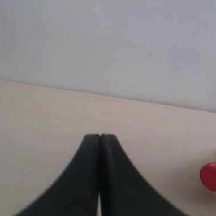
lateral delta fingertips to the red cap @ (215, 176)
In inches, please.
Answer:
It's 6.8 inches to the right.
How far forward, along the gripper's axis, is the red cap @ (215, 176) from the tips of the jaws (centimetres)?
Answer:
Roughly 24.5 centimetres ahead of the tips.
